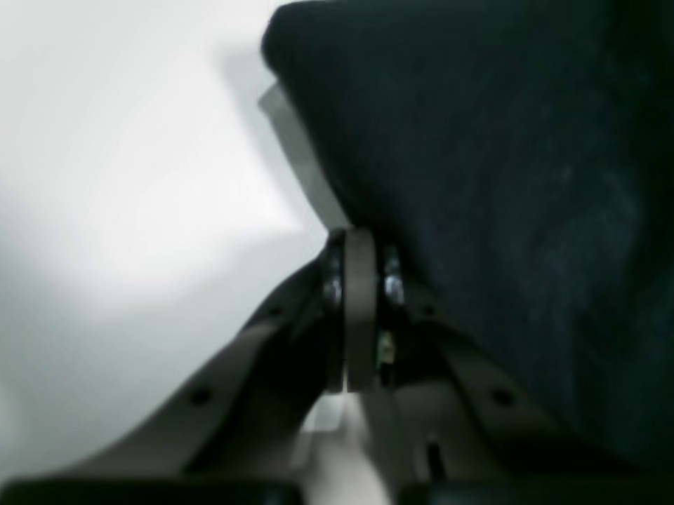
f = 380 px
Question: Is pixel (45,395) nearer than 20 centimetres to the camera or not?
Answer: yes

Question: the depth at pixel (135,195)? In cm, please.
Answer: I'd say 13.0 centimetres.

Question: Can you tell if pixel (310,165) is more than 6 centimetres away from the camera?
Answer: yes

Question: Compute the depth of pixel (80,142) in camera coordinates. In cm, please.
Answer: It's about 13.2 centimetres away.

Question: Work out how far pixel (630,390) is from the camera's viewpoint. In cm, please.
Answer: Looks like 12.8 centimetres.

Question: Camera-to-pixel (633,399) range? In cm, please.
Answer: Roughly 12.8 centimetres from the viewpoint.

Question: What distance is pixel (623,320) from the camera at? In cm, please.
Answer: 12.9 centimetres.

